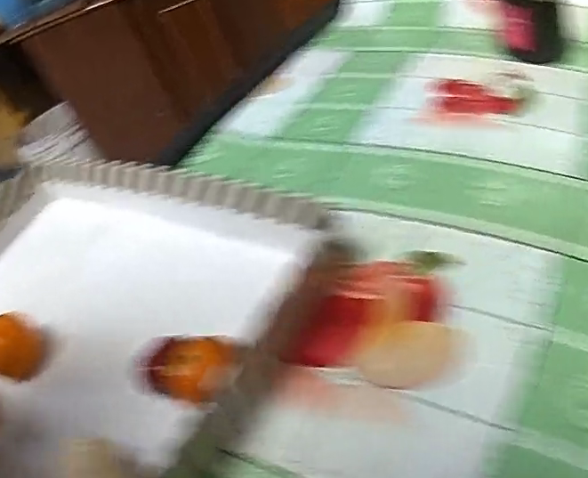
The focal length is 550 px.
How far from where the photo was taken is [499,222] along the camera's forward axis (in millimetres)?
259

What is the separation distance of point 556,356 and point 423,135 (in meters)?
0.172

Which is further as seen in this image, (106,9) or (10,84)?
(10,84)

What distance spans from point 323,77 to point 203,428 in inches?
12.60

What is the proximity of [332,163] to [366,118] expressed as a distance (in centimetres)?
5.3

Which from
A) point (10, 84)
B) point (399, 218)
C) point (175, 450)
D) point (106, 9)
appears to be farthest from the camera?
point (10, 84)

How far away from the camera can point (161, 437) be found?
208 mm

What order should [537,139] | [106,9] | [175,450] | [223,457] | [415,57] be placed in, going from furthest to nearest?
[106,9] > [415,57] > [537,139] > [223,457] > [175,450]

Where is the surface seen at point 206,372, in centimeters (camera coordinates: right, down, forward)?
(-3.2, 4.9, 19.7)

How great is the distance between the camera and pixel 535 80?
1.176 ft

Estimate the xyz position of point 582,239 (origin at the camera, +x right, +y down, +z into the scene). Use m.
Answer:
(0.136, -0.009, 0.238)

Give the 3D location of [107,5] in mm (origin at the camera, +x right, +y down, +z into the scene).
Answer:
(-433, -620, 1250)

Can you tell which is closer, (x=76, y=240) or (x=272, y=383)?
(x=272, y=383)

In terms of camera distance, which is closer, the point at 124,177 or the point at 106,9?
the point at 124,177

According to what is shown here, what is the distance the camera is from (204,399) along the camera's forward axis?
19.8 cm

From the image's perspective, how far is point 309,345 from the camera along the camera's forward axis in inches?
9.14

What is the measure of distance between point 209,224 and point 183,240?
0.061 ft

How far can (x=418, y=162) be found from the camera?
31.0cm

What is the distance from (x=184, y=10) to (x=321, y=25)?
93.2cm

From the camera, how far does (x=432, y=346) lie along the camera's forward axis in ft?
0.707

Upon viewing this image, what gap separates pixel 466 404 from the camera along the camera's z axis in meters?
0.192

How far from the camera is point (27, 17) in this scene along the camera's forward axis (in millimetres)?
1375

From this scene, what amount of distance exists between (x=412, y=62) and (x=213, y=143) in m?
0.168
